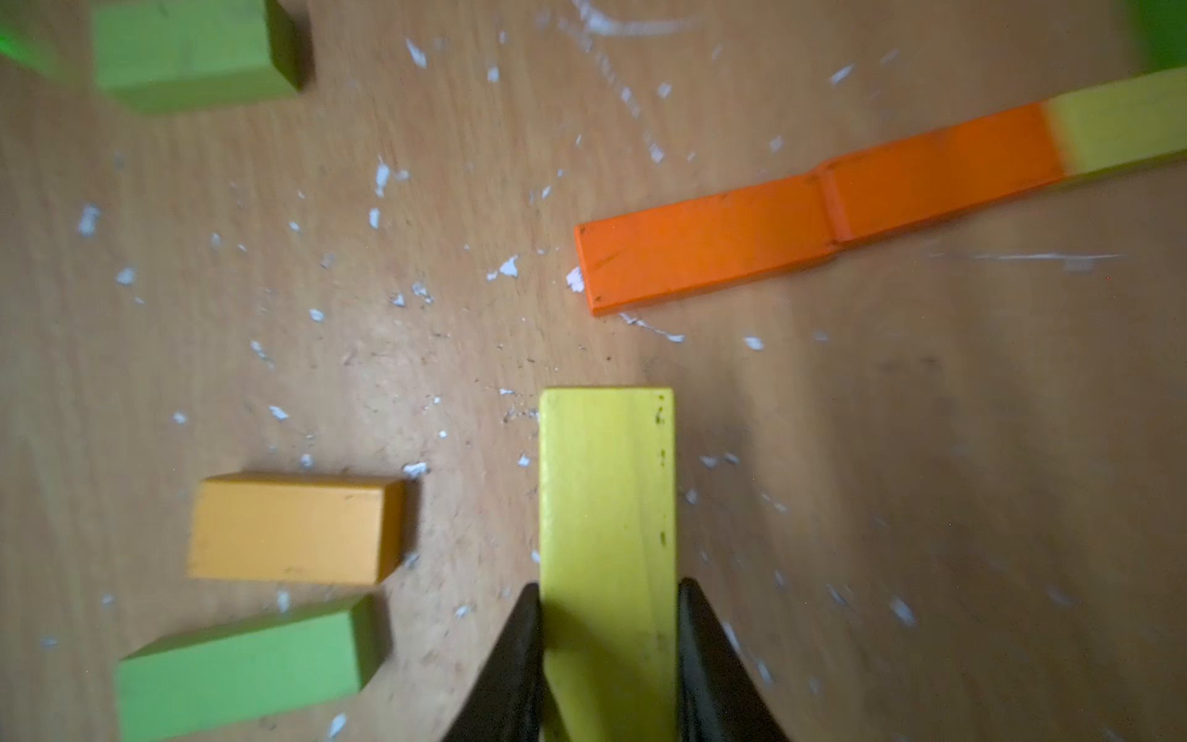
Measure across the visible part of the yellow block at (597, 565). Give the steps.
True size ≈ 2.7 cm
Endpoints: (541, 565), (676, 565)
Size in pixels = 676 - 541 = 135 px
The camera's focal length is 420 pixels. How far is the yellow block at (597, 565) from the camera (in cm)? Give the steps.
Distance = focal length · true size / size in pixels = 420 · 2.7 / 135 = 8.4 cm
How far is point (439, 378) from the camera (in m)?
0.151
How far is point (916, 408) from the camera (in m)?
0.151
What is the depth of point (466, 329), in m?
0.153
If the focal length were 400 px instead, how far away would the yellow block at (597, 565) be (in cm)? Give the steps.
Distance = focal length · true size / size in pixels = 400 · 2.7 / 135 = 8.0 cm
